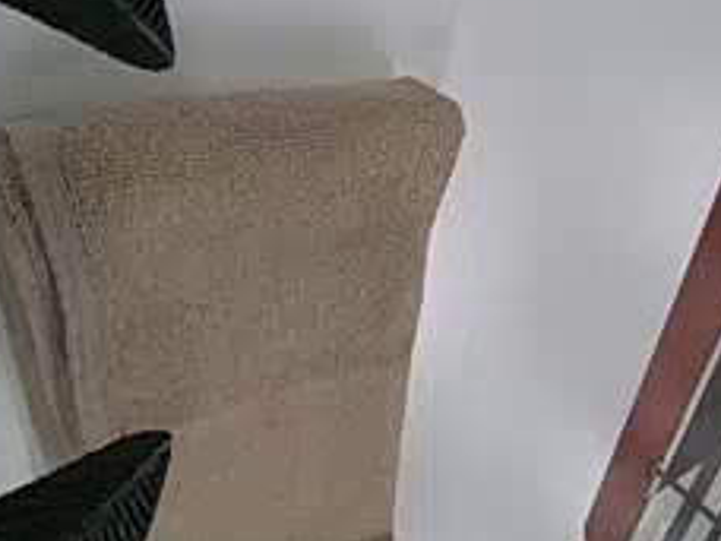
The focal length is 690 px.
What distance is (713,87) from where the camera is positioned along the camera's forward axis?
0.45 meters

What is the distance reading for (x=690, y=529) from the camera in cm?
426.3

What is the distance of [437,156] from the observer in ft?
1.03

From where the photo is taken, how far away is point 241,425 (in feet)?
1.15

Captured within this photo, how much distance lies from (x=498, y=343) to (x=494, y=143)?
6.23 inches

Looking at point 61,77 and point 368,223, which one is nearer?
point 61,77

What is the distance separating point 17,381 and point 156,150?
11.1 cm

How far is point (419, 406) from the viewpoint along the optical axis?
17.71 inches

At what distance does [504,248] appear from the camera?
0.41 metres

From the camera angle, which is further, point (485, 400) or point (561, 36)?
point (485, 400)

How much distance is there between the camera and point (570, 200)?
0.43 m

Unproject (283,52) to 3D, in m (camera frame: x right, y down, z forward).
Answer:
(-0.029, -0.086, 0.272)

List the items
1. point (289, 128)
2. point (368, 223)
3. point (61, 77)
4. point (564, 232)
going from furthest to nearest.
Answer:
1. point (564, 232)
2. point (368, 223)
3. point (289, 128)
4. point (61, 77)

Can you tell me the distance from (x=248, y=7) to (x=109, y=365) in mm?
148

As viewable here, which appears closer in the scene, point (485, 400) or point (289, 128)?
point (289, 128)

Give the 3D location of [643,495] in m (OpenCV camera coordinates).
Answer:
(1.501, 1.193, 3.490)

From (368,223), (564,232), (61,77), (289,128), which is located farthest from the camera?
(564,232)

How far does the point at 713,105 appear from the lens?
0.47m

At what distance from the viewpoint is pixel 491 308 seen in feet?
1.44

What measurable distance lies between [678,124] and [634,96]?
6.8 centimetres

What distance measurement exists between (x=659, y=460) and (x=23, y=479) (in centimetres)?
362.5

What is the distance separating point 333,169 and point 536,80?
0.446ft

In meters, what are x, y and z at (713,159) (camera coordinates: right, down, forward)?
(0.278, -0.087, 0.505)
